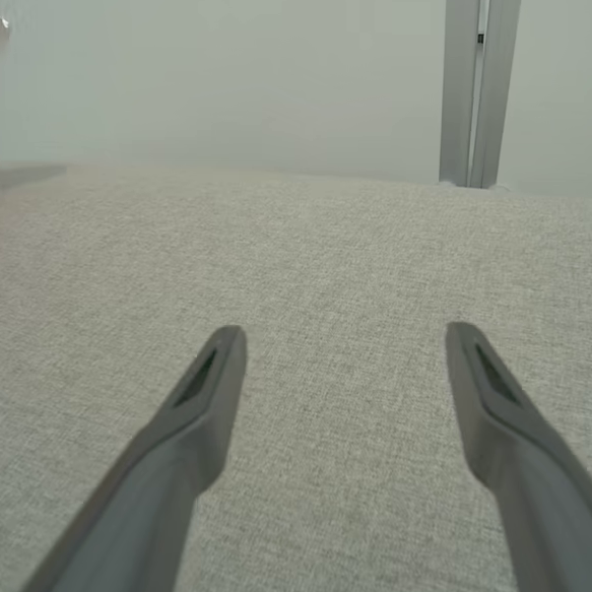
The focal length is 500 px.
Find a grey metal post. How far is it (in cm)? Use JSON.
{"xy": [482, 57], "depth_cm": 57.1}
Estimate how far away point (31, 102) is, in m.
0.87
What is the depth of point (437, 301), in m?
0.24
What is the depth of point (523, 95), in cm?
57.8
